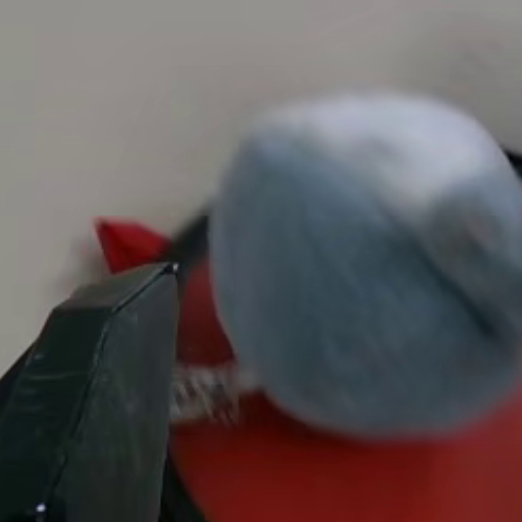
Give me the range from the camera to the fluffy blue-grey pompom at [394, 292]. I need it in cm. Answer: Its depth is about 14.0 centimeters.
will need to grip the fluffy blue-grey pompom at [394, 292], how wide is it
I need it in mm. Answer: The fluffy blue-grey pompom at [394, 292]: about 61 millimeters.
